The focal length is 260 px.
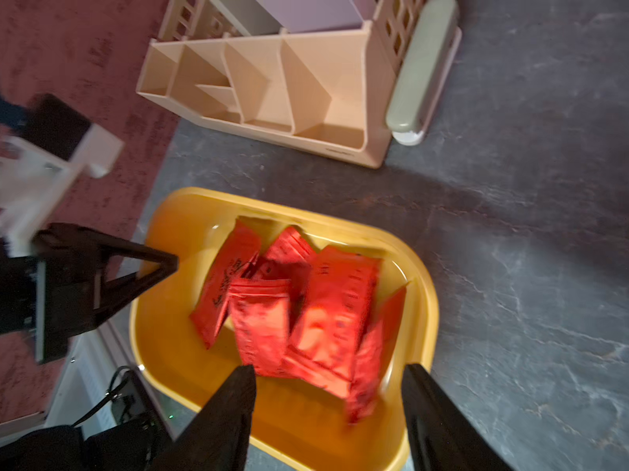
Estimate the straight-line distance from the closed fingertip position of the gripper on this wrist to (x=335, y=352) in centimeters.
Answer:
11.7

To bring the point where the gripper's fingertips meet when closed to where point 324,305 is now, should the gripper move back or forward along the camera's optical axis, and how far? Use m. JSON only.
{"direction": "forward", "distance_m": 0.117}

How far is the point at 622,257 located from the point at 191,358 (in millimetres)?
343

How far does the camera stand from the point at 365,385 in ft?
0.66

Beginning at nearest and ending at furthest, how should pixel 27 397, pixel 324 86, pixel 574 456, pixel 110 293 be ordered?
pixel 574 456, pixel 110 293, pixel 324 86, pixel 27 397

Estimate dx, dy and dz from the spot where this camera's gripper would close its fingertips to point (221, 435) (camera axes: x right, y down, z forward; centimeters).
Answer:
(-2.9, 0.0, -2.4)

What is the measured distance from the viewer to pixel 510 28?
0.692 feet

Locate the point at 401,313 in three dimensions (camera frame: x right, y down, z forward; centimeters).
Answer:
(6.9, 5.7, 20.5)

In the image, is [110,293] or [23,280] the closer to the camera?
[23,280]

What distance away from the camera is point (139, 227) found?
0.52 m

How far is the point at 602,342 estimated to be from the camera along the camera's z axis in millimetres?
160

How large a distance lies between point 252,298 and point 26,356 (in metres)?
0.56

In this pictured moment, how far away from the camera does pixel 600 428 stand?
156mm

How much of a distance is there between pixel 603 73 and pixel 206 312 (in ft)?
1.21

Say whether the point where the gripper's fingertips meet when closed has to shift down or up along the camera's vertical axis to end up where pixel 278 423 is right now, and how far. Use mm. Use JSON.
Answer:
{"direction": "down", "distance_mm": 93}

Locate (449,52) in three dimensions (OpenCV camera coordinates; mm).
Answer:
(116, -146, 220)

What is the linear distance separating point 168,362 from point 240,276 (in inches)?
3.87

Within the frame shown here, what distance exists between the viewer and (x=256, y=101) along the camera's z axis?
0.31 meters

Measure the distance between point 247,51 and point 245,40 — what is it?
0.81 inches

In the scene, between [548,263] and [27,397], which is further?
[27,397]

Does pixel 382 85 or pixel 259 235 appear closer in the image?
pixel 382 85

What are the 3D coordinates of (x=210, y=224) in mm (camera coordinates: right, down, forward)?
(-106, -11, 276)

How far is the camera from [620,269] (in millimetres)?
160

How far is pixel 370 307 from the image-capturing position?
0.22 meters

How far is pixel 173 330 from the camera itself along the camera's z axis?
26.6cm

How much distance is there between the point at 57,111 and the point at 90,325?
0.442ft

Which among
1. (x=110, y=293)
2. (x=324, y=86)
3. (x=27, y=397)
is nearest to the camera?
(x=110, y=293)
